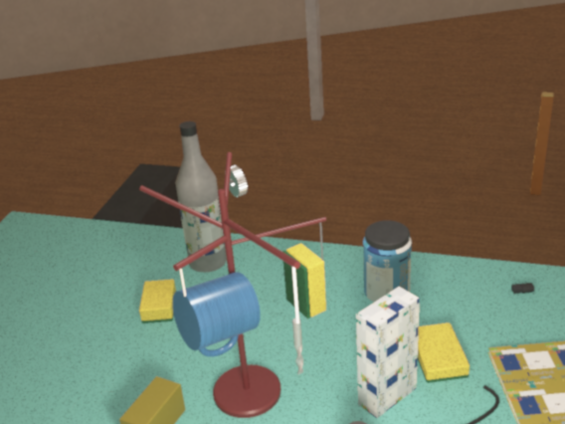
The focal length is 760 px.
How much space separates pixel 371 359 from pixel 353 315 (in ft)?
0.861

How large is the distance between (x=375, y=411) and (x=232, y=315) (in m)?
0.288

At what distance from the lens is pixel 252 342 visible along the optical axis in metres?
1.314

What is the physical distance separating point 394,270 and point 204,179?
0.381 metres

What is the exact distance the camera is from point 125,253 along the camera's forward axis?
1572 millimetres

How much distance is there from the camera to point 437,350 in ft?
4.028

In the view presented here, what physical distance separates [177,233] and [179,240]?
2.8 centimetres

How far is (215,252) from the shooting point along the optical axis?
1.480 m

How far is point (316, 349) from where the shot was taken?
128.8cm

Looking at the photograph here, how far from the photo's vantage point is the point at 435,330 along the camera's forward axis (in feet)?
4.160

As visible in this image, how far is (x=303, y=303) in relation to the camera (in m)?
1.146

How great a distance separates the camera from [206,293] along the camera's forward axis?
3.359 ft

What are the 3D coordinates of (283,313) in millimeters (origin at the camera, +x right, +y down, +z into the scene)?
(3, 182, 1376)

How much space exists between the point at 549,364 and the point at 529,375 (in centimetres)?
4.3

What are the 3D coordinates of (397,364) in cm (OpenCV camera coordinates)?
(17.0, 22.6, 113.0)

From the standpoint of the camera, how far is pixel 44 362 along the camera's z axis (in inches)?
51.47

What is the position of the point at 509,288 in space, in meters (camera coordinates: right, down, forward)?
(0.415, 0.139, 1.392)
